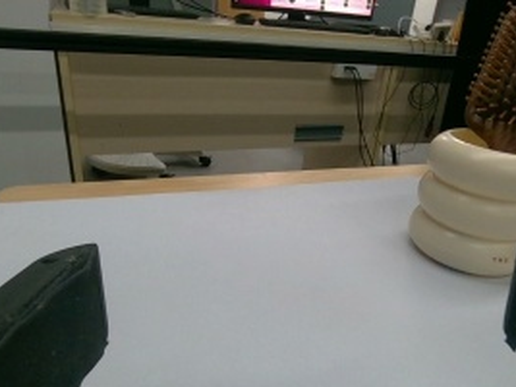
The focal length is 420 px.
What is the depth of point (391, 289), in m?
0.31
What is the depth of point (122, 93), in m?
1.32
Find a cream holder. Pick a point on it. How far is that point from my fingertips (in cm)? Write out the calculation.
Where the fingertips would meet: at (299, 255), depth ≈ 11.2 cm
Cream holder: at (487, 188), depth ≈ 29.8 cm
Ahead = object depth − fingertip depth = 29.8 − 11.2 = 18.6 cm
Right of the fingertips ≈ 15.2 cm
Down from the fingertips ≈ -3.7 cm
Distance = √(ahead² + right² + down²) = √(18.6² + 15.2² + (-3.7)²) = 24.3 cm
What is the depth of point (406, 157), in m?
1.90
